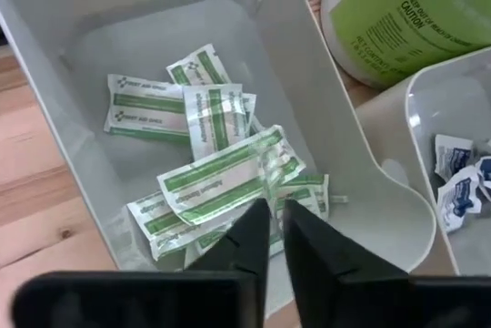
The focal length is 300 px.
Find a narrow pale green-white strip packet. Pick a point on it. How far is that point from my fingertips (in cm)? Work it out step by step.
Where the fingertips would meet: at (277, 217), depth ≈ 11.0 cm
Narrow pale green-white strip packet: at (216, 183), depth ≈ 17.0 cm
Forward = object depth - fingertip depth = 17.0 - 11.0 = 6.0 cm
Right of the fingertips ≈ -2.9 cm
Down from the fingertips ≈ -0.9 cm
Straight-line distance = sqrt(forward^2 + right^2 + down^2) = sqrt(6.0^2 + (-2.9)^2 + (-0.9)^2) = 6.7 cm
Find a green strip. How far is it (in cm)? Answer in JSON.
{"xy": [205, 59], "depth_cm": 18.9}
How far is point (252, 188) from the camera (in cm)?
17.4
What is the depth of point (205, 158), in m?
0.171
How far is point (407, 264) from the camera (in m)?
0.139
